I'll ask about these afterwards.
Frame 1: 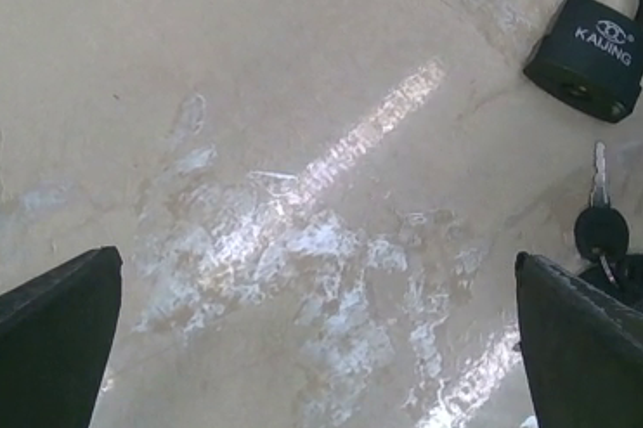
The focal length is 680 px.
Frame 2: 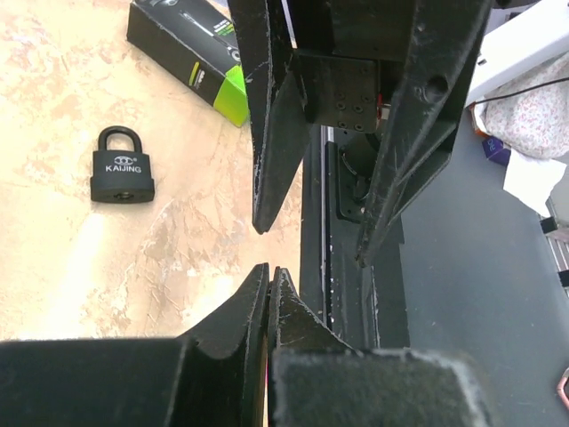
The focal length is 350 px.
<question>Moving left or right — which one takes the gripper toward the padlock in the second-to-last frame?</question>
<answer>right</answer>
